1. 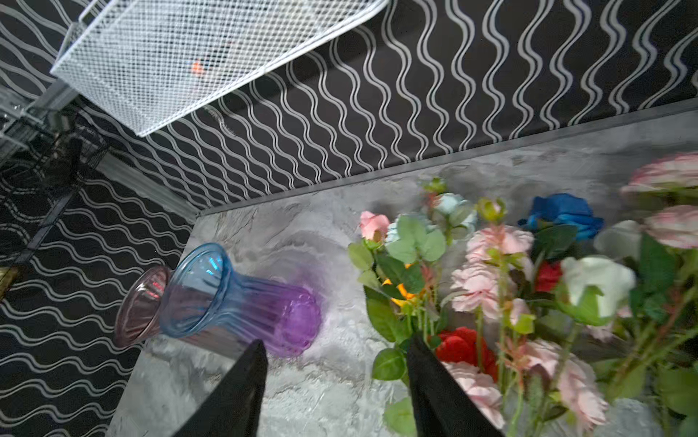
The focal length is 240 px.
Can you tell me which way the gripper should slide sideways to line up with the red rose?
Right
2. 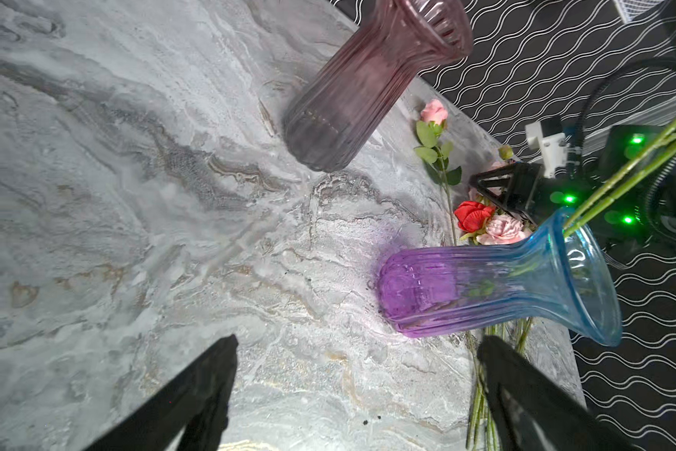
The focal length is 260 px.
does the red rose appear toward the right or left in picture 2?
Right
